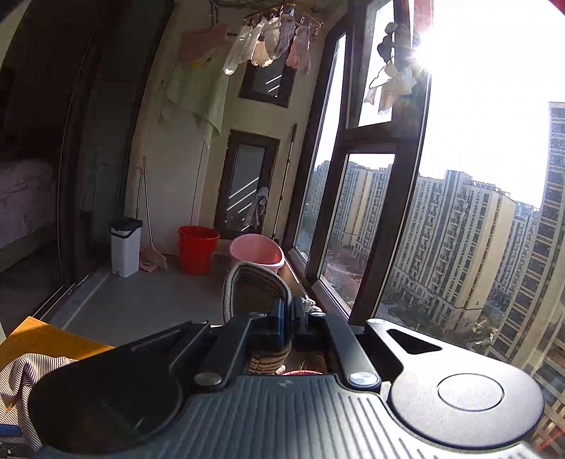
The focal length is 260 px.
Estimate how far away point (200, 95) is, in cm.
159.6
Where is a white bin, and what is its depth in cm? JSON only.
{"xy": [126, 230], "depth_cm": 154.3}
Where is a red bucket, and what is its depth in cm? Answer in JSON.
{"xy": [197, 241], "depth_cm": 189.1}
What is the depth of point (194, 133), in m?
1.958
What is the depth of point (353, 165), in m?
1.475
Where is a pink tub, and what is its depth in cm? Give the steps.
Pixel: (257, 249)
Opposite edges: (229, 247), (283, 256)
Size in pixels = sqrt((283 - 229)^2 + (256 - 247)^2) = 55 px
Physical size: about 41.8 cm
Distance from the camera = focal length * physical size / size in pixels = 260 * 41.8 / 55 = 197.6 cm
